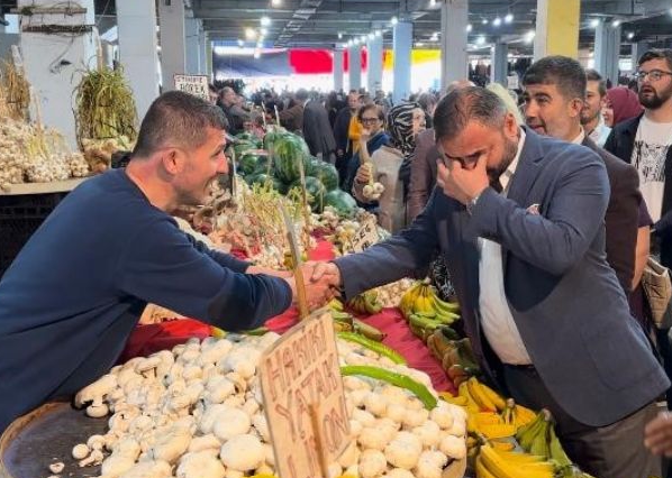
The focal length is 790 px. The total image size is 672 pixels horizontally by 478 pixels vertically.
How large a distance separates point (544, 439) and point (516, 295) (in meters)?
0.43

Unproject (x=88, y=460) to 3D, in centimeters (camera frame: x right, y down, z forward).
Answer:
(-59, 53, 188)

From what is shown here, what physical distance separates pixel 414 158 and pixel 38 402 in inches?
136

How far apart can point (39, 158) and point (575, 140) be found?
3.70m

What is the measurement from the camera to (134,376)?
2225mm

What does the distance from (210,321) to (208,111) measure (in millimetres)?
632

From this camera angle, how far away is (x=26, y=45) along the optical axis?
269 inches

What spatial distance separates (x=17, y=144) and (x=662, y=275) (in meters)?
4.14

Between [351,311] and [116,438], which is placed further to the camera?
[351,311]

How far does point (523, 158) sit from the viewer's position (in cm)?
245

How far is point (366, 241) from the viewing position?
15.7 ft

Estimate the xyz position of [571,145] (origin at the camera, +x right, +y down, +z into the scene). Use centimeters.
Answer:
(74, -30, 247)

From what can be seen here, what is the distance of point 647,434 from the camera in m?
1.91

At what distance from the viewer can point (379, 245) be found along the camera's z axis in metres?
3.06

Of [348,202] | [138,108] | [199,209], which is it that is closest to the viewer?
[199,209]

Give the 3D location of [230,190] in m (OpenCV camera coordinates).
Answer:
(-0.72, -0.34, 5.41)

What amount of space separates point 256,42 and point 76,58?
1426 inches

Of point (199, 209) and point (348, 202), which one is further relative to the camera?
point (348, 202)

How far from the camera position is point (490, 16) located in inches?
1129

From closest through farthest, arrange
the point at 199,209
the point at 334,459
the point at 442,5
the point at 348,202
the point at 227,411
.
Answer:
the point at 334,459
the point at 227,411
the point at 199,209
the point at 348,202
the point at 442,5

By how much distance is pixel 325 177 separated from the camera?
6620 mm

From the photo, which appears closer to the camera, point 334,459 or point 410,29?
point 334,459

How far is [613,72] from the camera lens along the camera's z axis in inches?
1076
